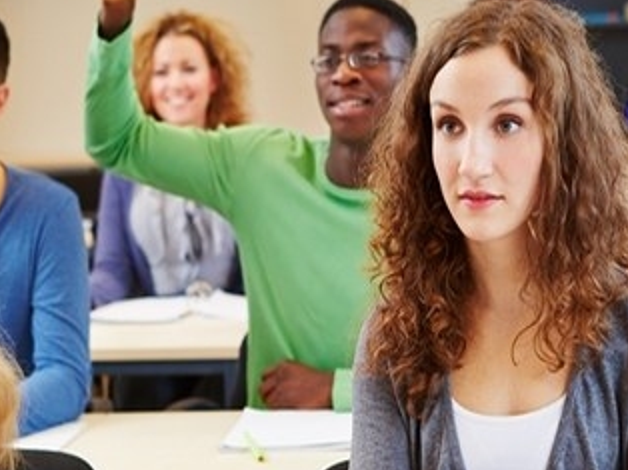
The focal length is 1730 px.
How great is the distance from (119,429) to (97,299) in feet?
5.85

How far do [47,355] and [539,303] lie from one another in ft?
4.65

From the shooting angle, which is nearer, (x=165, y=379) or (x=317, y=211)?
(x=317, y=211)

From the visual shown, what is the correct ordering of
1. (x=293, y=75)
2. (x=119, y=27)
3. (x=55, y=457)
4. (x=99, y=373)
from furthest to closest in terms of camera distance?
(x=293, y=75), (x=99, y=373), (x=119, y=27), (x=55, y=457)

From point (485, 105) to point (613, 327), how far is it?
30 centimetres

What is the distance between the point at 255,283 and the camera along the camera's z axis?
11.4 ft

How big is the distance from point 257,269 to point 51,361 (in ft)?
1.51

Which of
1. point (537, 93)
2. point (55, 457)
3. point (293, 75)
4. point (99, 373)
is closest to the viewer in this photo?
point (537, 93)

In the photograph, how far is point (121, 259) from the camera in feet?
16.8

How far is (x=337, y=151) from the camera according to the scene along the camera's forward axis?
3.42 metres

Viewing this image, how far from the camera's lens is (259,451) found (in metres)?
2.94

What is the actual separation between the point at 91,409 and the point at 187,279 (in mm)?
567

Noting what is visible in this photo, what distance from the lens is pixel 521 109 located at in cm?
207

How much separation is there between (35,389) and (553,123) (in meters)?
1.48

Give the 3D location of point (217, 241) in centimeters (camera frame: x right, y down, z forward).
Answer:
(-29, 2, 513)

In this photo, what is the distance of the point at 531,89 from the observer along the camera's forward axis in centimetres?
207

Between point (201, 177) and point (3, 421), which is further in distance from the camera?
point (201, 177)

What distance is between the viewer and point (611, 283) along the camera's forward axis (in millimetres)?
2084

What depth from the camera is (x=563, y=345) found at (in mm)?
2076

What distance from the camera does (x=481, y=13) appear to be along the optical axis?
213 cm

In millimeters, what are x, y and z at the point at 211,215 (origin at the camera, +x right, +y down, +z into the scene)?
(-304, -59, 5117)

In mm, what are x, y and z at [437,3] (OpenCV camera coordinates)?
(555, -1050, 7962)

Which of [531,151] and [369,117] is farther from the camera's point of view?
[369,117]
